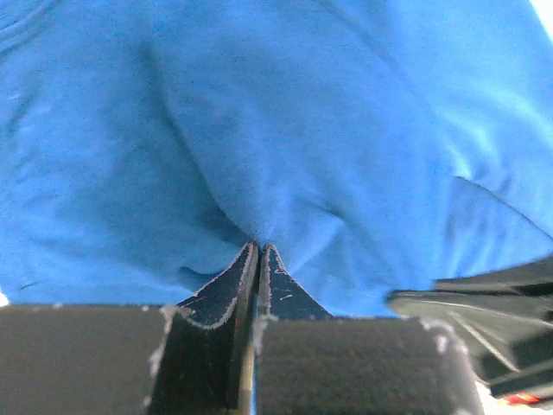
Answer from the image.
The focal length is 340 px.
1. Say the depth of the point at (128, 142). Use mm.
162 mm
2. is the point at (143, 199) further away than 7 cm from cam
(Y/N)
Y
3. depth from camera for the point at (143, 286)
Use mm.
200 mm
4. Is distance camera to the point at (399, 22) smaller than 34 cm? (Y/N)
Y
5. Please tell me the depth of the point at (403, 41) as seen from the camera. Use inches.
7.4 in
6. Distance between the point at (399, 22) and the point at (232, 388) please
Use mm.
193 mm
